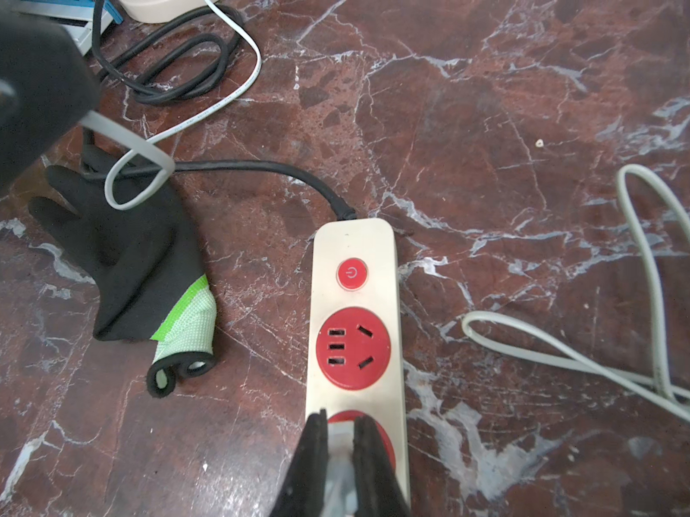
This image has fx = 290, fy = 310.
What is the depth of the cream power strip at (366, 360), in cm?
14.2
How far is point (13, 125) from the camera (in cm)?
6.6
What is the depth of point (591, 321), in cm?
14.9
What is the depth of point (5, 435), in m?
0.208
